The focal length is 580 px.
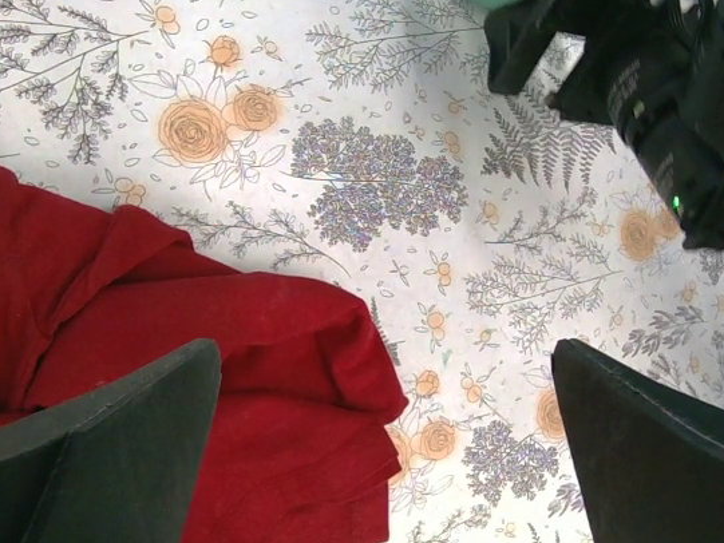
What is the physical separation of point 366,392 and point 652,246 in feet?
0.98

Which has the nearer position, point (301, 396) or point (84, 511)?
point (84, 511)

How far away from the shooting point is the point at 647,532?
0.303ft

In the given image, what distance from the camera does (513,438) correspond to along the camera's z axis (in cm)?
41.5

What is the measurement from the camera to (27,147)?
1.037 feet

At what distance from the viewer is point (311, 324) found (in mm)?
322

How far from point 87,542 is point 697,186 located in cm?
27.9

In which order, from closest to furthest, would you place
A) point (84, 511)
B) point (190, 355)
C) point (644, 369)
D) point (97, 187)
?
point (84, 511) → point (190, 355) → point (97, 187) → point (644, 369)

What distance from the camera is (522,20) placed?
13.43 inches

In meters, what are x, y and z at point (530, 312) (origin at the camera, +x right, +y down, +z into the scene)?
(0.128, 0.031, 0.430)

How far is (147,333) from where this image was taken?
294 mm

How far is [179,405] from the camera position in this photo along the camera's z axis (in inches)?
4.78

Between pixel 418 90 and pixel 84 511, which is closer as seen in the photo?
pixel 84 511

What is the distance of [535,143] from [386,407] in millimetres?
238

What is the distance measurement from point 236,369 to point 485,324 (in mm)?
182

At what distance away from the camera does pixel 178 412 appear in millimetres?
121

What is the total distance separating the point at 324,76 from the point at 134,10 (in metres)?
0.12

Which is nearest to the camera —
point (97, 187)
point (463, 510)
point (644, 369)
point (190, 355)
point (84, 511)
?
point (84, 511)

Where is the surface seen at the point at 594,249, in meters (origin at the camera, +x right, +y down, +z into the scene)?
(0.191, -0.018, 0.460)

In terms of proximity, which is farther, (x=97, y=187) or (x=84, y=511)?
(x=97, y=187)

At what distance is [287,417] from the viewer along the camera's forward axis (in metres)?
0.32

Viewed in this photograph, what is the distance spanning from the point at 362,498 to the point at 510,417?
127 millimetres

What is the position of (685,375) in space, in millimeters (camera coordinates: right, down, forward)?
(286, 92, 488)
